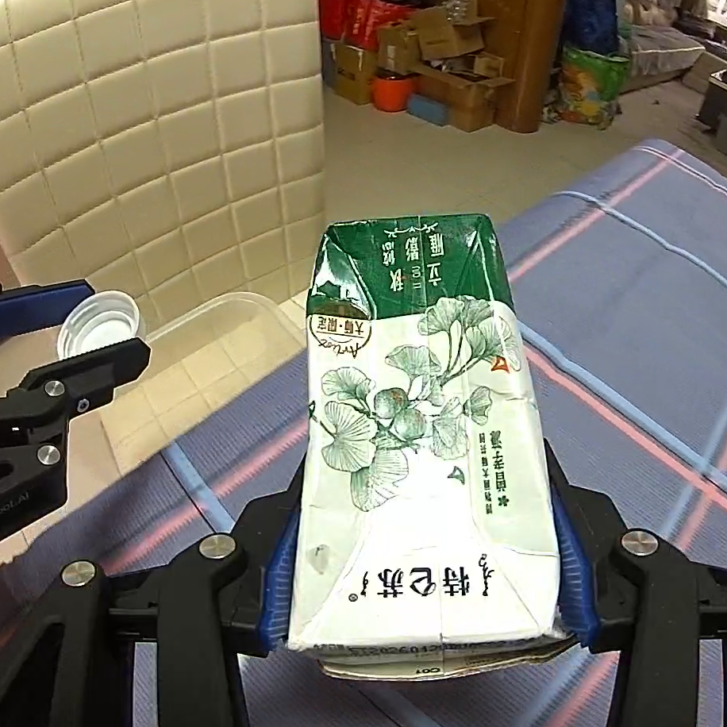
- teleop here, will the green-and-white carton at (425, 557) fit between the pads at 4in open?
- Yes
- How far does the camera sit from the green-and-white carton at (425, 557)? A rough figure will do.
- 3in
